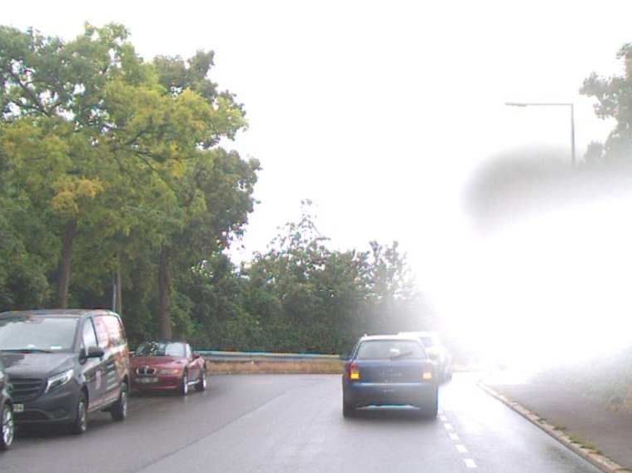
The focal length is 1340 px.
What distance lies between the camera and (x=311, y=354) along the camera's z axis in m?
59.4

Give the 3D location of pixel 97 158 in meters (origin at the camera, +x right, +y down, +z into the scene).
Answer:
(-4.79, -1.63, 30.18)

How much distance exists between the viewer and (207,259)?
5254cm

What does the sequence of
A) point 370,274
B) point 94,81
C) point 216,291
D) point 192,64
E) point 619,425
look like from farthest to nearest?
1. point 370,274
2. point 216,291
3. point 192,64
4. point 94,81
5. point 619,425

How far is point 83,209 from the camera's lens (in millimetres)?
31823

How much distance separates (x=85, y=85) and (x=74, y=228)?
3.41 m

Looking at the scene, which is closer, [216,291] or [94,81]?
[94,81]

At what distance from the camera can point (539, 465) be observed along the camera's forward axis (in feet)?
52.6

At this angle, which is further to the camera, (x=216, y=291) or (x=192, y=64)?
(x=216, y=291)

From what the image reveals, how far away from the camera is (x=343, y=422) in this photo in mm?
23370

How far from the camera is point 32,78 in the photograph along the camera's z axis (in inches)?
1289

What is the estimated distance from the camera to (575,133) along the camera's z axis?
142ft

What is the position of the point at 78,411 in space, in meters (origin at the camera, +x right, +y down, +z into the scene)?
(-3.60, 2.54, 20.65)

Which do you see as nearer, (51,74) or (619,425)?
(619,425)

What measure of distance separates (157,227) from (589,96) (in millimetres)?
15919

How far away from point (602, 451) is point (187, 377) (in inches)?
694

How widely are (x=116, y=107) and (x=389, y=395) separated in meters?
11.1

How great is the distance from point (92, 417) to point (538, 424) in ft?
24.1

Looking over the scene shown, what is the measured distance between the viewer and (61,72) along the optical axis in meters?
30.5

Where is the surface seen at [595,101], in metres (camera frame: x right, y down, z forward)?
(4.54, -2.10, 21.72)

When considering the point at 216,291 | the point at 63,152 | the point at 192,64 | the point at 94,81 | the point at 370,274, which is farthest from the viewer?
the point at 370,274

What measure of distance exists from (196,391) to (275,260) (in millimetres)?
27376

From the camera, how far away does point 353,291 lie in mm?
59715
